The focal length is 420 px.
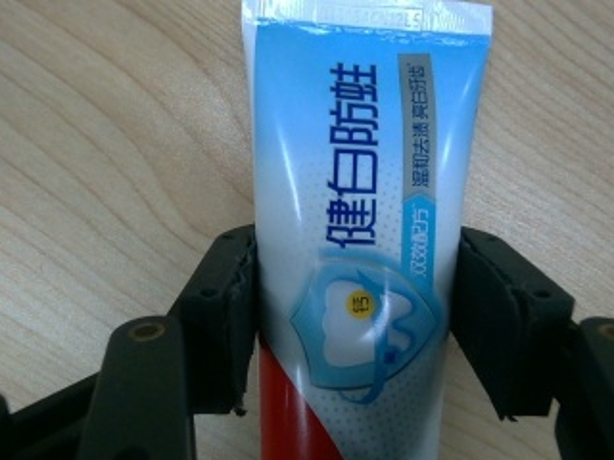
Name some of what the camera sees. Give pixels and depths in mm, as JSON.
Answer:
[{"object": "tube", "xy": [363, 173], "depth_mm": 75}]

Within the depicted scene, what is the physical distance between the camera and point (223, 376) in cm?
7.0

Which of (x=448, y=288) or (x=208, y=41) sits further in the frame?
(x=208, y=41)

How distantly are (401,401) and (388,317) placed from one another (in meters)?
0.015

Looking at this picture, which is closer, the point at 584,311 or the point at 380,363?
the point at 380,363

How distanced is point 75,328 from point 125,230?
30 mm

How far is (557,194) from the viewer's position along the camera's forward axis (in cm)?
10.4

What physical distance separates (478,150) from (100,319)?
4.24 inches

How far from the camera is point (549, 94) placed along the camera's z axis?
0.102 m

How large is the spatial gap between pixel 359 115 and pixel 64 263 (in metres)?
0.086

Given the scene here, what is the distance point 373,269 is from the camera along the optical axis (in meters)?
0.074

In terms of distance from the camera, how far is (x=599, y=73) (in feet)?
0.333

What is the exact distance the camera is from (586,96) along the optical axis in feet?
0.335

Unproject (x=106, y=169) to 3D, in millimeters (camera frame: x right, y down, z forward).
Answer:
(-52, -16, 109)

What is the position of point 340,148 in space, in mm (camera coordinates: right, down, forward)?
(6, -15, 76)

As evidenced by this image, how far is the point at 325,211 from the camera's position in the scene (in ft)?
0.246

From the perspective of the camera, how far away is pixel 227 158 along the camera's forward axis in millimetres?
107
